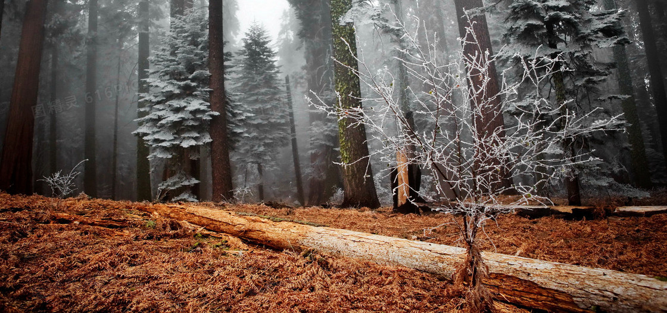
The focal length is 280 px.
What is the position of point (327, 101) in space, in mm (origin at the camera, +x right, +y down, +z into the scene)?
(-330, -3199, 16391)

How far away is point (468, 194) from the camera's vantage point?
2.51m

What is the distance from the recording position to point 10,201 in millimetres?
4742

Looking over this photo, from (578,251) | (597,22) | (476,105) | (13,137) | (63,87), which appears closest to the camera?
(476,105)

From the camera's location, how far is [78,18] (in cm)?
1934

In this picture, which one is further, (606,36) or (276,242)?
(606,36)

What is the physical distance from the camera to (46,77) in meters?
19.8

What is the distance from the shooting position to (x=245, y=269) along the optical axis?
2.73m

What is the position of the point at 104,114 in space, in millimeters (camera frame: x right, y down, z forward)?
(-21729, -3956, 26641)

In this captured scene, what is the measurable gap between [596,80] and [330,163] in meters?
11.4

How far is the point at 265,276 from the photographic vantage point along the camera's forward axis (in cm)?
263

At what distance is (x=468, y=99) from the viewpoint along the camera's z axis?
2.48 metres

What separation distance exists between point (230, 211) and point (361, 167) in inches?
170

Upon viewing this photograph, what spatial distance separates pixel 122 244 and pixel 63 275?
2.84ft

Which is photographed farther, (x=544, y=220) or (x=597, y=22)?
(x=597, y=22)

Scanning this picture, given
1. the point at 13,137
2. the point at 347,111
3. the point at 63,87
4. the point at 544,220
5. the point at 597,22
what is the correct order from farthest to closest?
the point at 63,87, the point at 13,137, the point at 597,22, the point at 544,220, the point at 347,111

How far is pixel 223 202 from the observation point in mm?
7645

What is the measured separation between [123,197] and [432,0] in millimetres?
32168

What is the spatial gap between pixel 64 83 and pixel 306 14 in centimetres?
1962

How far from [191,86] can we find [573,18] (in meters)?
12.0

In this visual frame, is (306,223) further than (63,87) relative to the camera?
No

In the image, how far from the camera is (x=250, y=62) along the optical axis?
1916 centimetres

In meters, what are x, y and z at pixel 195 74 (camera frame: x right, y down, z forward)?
(-5.31, -3.17, 10.81)
